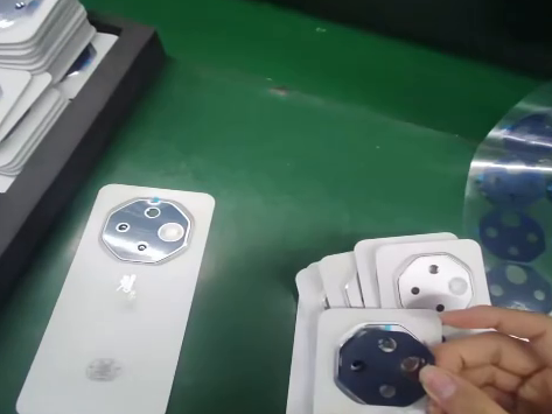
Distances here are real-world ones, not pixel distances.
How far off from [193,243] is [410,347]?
14.4 centimetres

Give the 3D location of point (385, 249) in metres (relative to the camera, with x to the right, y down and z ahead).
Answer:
(0.065, 0.033, 0.225)

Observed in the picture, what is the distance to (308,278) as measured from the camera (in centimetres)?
22.4

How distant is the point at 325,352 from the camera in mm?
209

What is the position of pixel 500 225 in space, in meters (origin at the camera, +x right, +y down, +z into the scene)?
(0.158, 0.016, 0.263)

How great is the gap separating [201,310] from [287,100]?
7.90 inches

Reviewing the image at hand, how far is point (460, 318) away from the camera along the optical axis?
20.1 cm

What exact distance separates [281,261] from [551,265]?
188mm

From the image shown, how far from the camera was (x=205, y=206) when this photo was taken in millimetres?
244

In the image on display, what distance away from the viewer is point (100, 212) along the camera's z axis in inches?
9.29

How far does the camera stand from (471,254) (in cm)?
23.7

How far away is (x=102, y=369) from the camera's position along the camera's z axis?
0.688 ft

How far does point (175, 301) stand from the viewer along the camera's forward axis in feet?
0.740

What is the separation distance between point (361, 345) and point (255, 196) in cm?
13.0

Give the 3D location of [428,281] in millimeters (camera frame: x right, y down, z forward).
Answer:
(91, 58, 227)

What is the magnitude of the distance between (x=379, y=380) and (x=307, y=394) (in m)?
0.040

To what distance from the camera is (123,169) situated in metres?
0.248

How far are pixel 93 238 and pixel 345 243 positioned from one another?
0.522 ft
